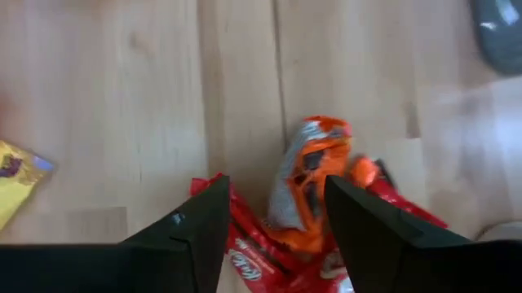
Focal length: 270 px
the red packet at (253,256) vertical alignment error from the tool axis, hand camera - 1.6 inches down.
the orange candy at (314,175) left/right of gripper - Right.
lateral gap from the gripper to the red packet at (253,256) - 0.5 inches to the left.
